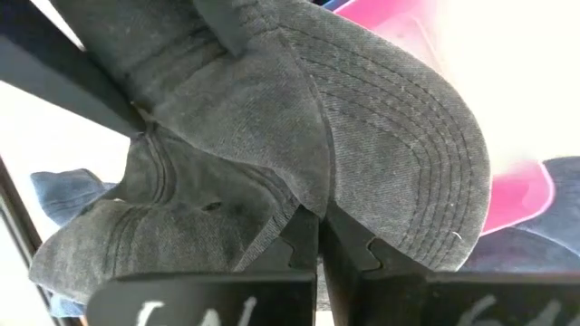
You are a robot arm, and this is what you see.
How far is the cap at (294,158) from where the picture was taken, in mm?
The cap at (294,158) sits about 96 mm away.

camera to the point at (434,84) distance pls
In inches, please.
Close to 4.3 in.

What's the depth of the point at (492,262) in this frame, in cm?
The camera is 24.6 cm from the point at (492,262).

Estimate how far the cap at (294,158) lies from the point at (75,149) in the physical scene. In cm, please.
About 37.8 cm, straight-line.

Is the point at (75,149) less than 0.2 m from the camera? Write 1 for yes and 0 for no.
0

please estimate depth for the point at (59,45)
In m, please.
The camera is 0.073 m from the point at (59,45).

